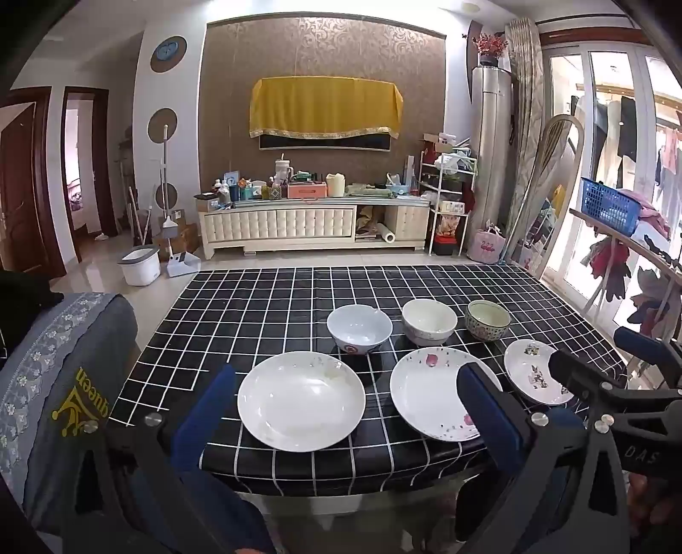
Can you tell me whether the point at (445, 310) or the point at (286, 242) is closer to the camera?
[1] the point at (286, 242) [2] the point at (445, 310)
[2] the point at (445, 310)
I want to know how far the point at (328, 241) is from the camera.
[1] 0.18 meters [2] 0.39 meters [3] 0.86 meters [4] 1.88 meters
[4] 1.88 meters
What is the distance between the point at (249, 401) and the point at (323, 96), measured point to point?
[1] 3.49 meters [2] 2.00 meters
[2] 2.00 meters
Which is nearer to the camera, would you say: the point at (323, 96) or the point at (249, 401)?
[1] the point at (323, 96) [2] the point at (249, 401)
[2] the point at (249, 401)
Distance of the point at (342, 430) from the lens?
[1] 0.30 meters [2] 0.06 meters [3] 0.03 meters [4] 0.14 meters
[1] 0.30 meters
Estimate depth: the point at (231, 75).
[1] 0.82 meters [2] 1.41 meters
[2] 1.41 meters
